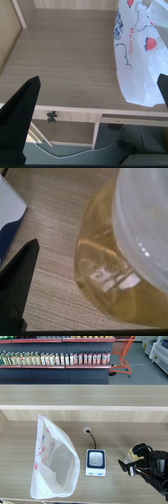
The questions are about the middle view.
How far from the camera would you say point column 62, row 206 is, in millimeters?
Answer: approx. 213 millimeters
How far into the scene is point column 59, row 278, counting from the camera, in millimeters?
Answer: approx. 191 millimeters
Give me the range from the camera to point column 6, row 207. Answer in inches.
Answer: approx. 6.1 inches
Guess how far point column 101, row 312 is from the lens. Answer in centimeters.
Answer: approx. 18.1 centimeters
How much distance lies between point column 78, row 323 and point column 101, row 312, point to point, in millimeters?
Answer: approx. 29 millimeters
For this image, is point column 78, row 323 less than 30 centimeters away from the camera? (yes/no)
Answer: yes
